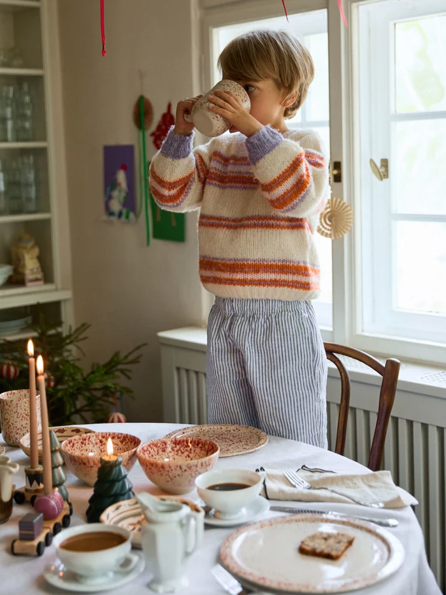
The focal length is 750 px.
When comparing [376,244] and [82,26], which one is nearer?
[376,244]

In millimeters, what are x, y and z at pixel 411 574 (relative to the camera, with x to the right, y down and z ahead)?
(235, 345, 940)

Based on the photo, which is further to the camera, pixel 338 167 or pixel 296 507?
pixel 338 167

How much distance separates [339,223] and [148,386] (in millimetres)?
1124

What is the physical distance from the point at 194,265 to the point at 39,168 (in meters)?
0.89

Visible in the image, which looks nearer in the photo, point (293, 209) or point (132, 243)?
point (293, 209)

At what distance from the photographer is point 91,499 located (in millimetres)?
1091

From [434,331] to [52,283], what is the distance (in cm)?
164

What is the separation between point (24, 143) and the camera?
9.63 feet

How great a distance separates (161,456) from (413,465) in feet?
3.25

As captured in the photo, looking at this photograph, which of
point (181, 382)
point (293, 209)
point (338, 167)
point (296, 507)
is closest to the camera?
point (296, 507)

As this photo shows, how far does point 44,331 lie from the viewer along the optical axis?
2736 mm

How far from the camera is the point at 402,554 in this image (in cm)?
95

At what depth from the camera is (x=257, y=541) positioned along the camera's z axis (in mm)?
1008

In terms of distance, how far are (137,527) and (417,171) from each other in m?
1.50

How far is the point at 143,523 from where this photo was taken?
2.93 feet

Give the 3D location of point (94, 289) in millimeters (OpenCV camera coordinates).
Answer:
(-535, -35, 3135)

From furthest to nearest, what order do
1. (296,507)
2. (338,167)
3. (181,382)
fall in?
(181,382) → (338,167) → (296,507)

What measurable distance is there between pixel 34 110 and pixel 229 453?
2.14 m

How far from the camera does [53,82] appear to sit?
3.11 metres

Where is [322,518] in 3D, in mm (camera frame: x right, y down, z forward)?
(140, 310, 1061)

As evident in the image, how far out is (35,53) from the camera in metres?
3.04

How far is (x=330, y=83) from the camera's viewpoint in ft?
7.14
